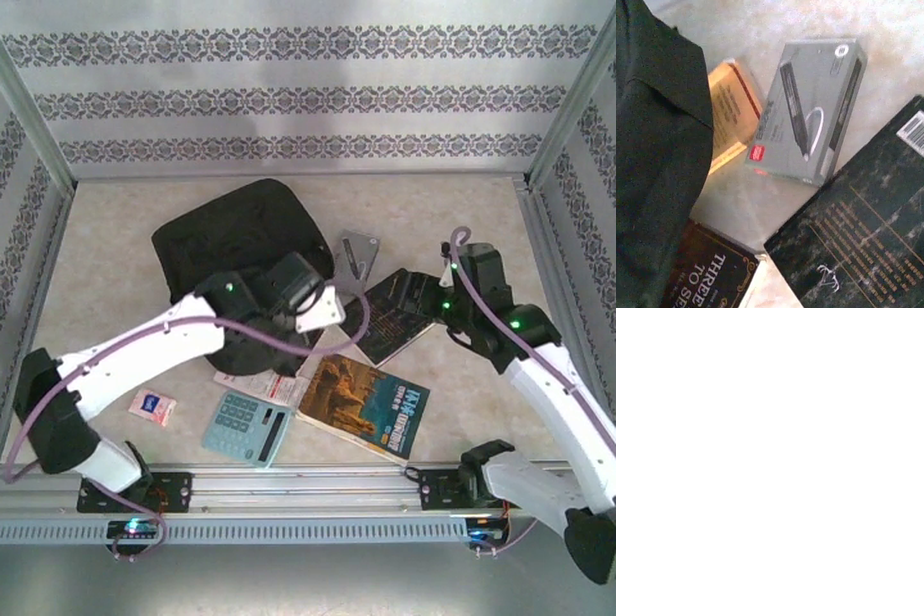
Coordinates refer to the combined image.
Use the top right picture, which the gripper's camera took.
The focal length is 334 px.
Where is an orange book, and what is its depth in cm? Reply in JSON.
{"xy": [734, 114], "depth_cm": 38.7}
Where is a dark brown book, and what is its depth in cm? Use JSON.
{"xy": [712, 288], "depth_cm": 35.1}
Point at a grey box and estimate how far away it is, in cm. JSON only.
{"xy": [810, 106], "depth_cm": 32.5}
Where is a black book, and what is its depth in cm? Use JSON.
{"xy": [903, 234], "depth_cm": 27.6}
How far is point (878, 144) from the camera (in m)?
0.308
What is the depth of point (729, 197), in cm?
38.6
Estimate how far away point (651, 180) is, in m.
0.270
